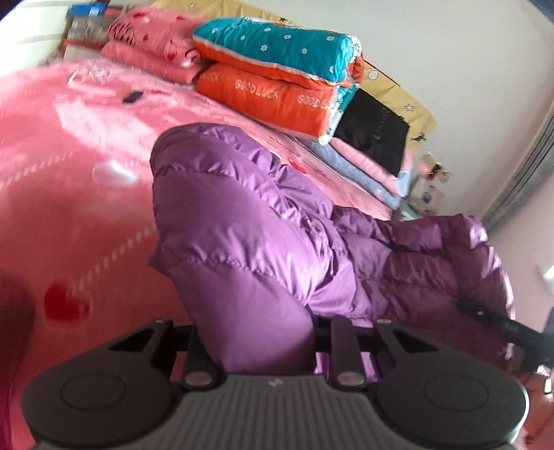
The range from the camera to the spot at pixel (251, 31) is 29 inches.
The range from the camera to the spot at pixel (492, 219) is 45 inches.
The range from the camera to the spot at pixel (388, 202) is 43 inches.
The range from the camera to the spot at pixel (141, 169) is 16 inches.
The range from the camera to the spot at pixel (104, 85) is 24 inches.
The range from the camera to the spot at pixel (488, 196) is 49 inches.
